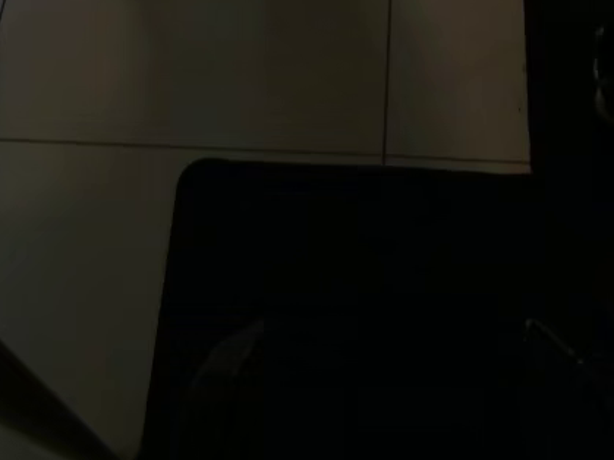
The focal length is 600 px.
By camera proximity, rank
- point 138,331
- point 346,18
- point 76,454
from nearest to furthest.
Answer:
point 76,454, point 138,331, point 346,18

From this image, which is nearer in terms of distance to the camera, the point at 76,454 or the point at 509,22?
the point at 76,454

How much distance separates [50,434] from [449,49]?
2.342ft

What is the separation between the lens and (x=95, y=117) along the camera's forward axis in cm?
90.1

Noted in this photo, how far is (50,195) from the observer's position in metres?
0.87

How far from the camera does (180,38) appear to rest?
93.4cm

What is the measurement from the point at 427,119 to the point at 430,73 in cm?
7.5

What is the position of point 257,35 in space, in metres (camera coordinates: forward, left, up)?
(0.923, 0.072, 0.289)

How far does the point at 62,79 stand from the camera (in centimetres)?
92.8

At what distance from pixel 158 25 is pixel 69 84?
15.8 cm

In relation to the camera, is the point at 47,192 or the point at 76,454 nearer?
the point at 76,454

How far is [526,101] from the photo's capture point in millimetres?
840

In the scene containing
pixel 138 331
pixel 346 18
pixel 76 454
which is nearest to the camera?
pixel 76 454

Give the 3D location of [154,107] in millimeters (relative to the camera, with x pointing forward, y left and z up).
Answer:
(898, 216, 175)

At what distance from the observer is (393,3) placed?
0.92 m

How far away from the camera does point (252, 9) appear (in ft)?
3.08

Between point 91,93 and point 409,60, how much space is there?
46.6cm

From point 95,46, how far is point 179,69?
0.14m

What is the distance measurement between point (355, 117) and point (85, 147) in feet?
1.26

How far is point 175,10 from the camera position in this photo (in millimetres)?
951

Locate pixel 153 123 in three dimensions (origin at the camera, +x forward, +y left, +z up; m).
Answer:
(0.889, 0.217, 0.151)

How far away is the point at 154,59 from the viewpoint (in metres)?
0.93

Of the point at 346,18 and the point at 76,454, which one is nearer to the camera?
the point at 76,454
